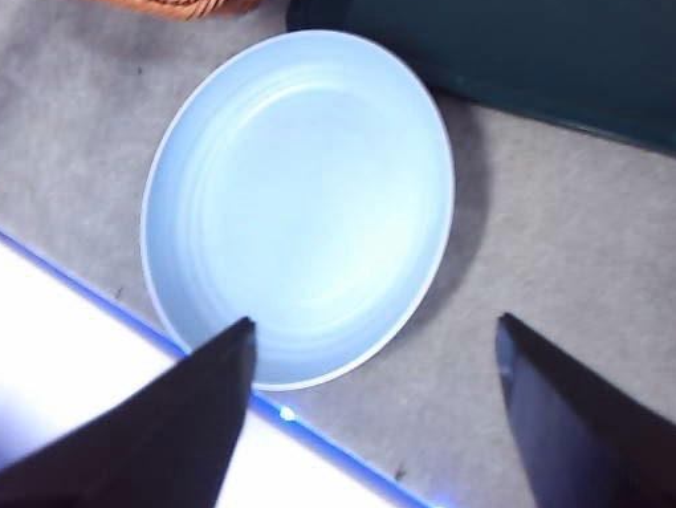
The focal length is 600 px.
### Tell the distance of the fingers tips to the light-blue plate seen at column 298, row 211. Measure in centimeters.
23.0 centimeters

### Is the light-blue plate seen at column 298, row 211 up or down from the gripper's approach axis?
Down

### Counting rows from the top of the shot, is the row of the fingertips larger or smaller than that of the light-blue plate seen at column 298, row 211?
Larger

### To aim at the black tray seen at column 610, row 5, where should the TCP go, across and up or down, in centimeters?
Right: 11.4 centimeters and up: 5.0 centimeters

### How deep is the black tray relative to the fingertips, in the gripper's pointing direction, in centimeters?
20.1 centimeters

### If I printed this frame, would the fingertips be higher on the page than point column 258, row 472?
Yes

